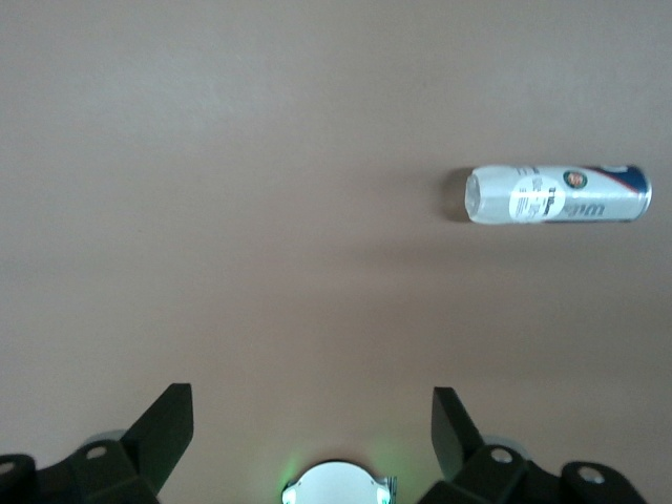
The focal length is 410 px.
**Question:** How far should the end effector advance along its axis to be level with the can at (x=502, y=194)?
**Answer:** 0.347 m along the approach axis.

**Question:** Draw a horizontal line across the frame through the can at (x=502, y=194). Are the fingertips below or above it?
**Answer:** The fingertips appear below the can at (x=502, y=194) in the frame.

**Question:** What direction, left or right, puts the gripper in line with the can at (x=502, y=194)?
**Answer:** Easy: right.

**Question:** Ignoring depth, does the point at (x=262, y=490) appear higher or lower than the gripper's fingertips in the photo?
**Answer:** The point at (x=262, y=490) is lower in the photo.

